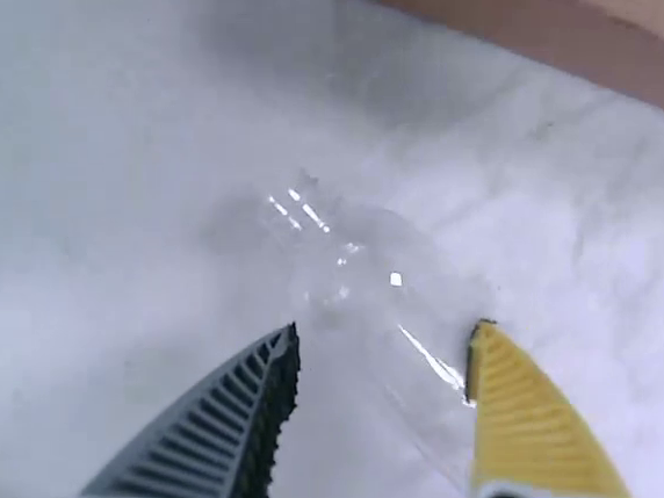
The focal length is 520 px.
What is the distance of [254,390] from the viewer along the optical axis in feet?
0.339

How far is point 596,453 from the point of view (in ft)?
0.268

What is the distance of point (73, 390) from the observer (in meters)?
0.160

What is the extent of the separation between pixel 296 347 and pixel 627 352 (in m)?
0.125

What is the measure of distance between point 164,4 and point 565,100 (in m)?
0.122

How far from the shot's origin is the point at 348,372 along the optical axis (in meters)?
0.170

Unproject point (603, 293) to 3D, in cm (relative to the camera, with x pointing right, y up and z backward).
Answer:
(9.0, -1.5, -17.6)

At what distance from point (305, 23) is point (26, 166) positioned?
0.292 feet

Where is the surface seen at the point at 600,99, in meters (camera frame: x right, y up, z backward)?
(0.084, 0.047, -0.163)

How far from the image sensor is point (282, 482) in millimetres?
175

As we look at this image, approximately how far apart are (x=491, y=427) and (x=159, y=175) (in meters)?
0.113

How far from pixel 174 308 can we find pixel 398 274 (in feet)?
0.229

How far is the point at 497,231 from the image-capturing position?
16.7 centimetres

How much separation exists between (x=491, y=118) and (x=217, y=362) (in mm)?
113

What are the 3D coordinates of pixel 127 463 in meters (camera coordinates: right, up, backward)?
(-0.032, -0.033, -0.082)

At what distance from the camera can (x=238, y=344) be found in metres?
0.164

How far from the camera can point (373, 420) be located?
17.4 centimetres

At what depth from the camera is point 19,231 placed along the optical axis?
0.150 metres
